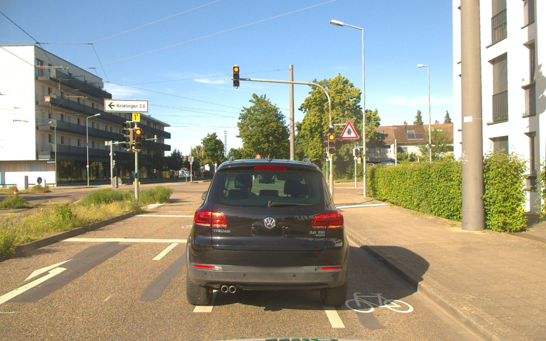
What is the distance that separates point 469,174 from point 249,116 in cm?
5871

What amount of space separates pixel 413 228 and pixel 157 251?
6.26 metres

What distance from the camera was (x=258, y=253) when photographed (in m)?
4.67

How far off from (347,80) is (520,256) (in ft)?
152

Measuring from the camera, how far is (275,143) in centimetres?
6759

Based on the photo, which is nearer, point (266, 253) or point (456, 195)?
point (266, 253)

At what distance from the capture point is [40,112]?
56571 mm

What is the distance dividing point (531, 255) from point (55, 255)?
27.0 ft

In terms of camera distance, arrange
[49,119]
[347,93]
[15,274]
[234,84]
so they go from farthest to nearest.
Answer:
[49,119], [347,93], [234,84], [15,274]

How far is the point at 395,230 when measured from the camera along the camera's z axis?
11230mm

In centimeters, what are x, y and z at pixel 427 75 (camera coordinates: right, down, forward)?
(1036, -608, 3174)

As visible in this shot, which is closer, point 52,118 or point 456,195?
point 456,195

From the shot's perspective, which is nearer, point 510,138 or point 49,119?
point 510,138

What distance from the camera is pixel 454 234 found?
10252 millimetres

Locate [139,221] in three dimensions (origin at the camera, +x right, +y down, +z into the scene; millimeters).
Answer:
(-4137, 1544, 13758)

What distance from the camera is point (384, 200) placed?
21.4 m

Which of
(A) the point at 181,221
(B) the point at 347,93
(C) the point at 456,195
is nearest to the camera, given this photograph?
(C) the point at 456,195

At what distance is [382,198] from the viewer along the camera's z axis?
2085 cm

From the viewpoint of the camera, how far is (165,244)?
31.3 feet

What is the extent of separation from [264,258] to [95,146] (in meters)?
74.2

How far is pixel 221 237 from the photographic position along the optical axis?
15.5 feet

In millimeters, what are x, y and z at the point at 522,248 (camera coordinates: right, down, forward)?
(4336, 1365, 8114)

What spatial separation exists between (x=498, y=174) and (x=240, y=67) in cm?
1180
